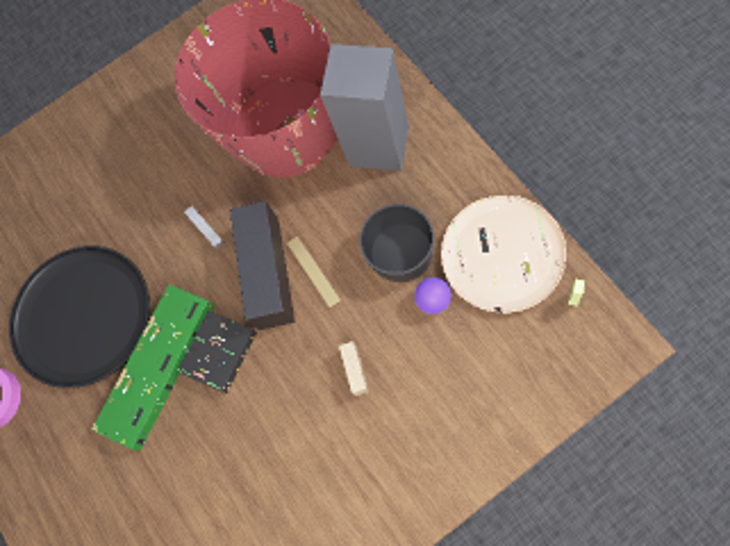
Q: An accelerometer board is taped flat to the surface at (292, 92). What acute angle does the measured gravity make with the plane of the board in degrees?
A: about 88°
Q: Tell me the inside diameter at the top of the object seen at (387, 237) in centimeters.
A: about 11.1 cm
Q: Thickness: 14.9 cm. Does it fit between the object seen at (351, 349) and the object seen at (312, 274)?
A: no
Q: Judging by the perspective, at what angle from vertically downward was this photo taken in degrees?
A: about 20°
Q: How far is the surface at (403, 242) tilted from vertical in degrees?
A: about 90°
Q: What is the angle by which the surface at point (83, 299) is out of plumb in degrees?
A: about 90°
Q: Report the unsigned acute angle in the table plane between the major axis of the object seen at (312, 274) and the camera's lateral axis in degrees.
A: about 57°
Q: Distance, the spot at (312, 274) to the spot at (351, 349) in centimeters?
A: about 15.5 cm
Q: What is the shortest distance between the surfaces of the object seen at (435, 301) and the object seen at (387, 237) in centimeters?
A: about 1.4 cm
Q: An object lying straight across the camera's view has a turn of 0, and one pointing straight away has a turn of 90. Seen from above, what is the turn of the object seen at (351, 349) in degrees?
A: about 74°
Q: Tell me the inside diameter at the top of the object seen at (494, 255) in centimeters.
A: about 19.5 cm
